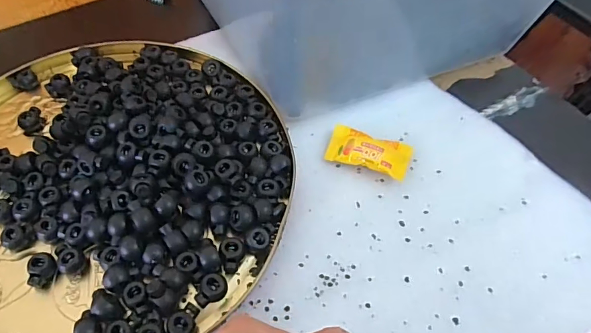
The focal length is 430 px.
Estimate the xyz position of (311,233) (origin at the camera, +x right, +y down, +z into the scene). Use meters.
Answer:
(0.010, 0.047, 0.304)

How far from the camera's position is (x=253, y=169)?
0.314 metres

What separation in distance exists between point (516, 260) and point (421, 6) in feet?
0.706

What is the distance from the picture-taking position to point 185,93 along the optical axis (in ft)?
1.175

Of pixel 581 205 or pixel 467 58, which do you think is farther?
pixel 467 58

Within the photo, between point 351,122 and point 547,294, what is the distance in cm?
17.8

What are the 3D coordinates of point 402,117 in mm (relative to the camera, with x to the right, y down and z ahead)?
(87, -41, 371)

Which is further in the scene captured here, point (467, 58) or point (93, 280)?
point (467, 58)

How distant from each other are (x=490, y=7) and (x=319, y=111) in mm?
166

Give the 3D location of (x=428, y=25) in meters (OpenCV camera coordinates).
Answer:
(0.112, -0.121, 0.386)

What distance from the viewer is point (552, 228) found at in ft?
1.019

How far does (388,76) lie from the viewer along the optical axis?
39.6 centimetres

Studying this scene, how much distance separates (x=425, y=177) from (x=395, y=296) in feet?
0.317

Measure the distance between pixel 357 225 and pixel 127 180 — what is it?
16.8cm

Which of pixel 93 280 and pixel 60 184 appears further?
pixel 60 184

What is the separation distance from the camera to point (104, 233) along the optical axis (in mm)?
271

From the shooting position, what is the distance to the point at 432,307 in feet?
0.914

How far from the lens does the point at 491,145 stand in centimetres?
34.8

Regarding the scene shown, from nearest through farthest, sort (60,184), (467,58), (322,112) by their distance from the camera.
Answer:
(60,184) < (322,112) < (467,58)

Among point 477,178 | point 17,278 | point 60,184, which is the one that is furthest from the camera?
point 477,178

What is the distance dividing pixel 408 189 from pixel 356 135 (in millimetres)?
57

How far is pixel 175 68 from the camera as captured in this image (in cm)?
37.9

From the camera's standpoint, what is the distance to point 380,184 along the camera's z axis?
1.085ft
